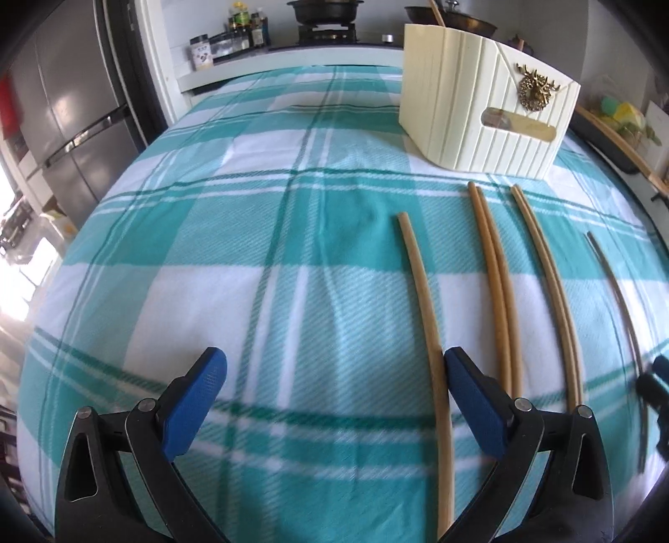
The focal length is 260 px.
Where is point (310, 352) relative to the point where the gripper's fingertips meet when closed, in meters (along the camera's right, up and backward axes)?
(-0.010, 0.000, 0.017)

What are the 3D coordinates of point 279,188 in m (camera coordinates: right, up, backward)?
(-0.039, 0.066, -0.183)

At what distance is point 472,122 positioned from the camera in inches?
5.96

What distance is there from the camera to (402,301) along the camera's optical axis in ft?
0.414

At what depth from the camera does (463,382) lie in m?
0.086

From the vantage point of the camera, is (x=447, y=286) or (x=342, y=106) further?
(x=342, y=106)

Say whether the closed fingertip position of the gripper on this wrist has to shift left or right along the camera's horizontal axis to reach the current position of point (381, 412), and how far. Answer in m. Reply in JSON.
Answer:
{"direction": "right", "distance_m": 0.021}

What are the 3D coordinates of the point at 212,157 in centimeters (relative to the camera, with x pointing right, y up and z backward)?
(-12.2, 12.1, -22.3)

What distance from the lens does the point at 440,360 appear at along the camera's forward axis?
10.6 centimetres

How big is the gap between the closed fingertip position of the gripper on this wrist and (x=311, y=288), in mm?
30

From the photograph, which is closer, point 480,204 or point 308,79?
point 480,204

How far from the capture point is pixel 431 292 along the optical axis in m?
0.128

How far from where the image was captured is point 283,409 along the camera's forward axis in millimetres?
98

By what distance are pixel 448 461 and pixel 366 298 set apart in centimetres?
8.8

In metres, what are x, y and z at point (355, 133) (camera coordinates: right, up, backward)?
(0.023, 0.143, -0.230)

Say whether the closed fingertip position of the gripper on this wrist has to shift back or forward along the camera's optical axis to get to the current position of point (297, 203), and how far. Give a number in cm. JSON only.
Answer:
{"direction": "forward", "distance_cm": 4.1}

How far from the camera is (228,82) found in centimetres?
47.2

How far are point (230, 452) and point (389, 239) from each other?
0.141m

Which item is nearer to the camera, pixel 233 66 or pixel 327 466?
pixel 327 466

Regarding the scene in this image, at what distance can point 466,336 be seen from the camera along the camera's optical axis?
11.3cm

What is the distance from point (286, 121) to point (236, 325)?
0.819 feet

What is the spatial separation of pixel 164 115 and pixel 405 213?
2.374ft

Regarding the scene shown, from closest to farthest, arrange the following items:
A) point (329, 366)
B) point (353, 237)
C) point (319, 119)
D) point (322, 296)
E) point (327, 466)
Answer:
point (327, 466) < point (329, 366) < point (322, 296) < point (353, 237) < point (319, 119)

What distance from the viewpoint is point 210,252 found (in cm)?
15.1

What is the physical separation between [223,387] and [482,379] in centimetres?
11.0

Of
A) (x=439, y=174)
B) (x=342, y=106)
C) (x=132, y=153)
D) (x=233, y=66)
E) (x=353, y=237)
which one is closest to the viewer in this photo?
(x=353, y=237)

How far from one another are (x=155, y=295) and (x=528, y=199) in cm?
30.1
